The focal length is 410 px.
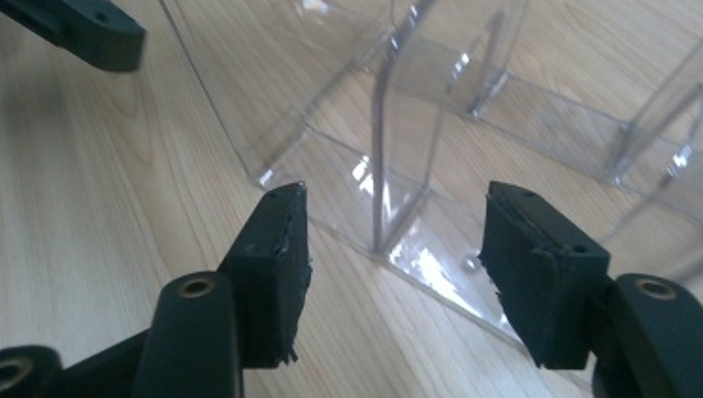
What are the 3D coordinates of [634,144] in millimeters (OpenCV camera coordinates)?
(156, -30, 220)

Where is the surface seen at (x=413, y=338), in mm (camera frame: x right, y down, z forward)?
(27, 61, 179)

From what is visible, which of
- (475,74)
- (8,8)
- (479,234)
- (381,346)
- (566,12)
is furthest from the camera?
(566,12)

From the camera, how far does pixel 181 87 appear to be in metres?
0.258

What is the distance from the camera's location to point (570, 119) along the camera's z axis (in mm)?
230

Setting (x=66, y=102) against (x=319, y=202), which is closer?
(x=319, y=202)

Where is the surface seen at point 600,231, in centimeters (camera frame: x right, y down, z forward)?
(12.2, 1.6, 19.7)

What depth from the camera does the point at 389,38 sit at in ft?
0.882

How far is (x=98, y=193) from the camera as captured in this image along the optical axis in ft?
0.735

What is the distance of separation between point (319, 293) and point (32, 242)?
0.151 m

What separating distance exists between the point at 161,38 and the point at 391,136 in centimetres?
17.9

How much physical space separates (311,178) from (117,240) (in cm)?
10.3

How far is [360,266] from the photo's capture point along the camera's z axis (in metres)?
0.196

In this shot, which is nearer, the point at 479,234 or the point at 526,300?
the point at 526,300

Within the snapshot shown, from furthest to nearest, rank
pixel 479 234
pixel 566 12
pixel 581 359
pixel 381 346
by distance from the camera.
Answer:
pixel 566 12
pixel 479 234
pixel 381 346
pixel 581 359

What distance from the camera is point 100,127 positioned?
0.808 feet

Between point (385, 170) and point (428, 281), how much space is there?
0.064 metres

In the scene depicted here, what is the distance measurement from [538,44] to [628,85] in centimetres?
5.9

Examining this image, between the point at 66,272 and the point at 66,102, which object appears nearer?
the point at 66,272

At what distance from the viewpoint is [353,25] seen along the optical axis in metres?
0.276

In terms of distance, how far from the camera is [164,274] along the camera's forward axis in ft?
0.655

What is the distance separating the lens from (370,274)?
0.636 ft

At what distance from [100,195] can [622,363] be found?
0.241 metres
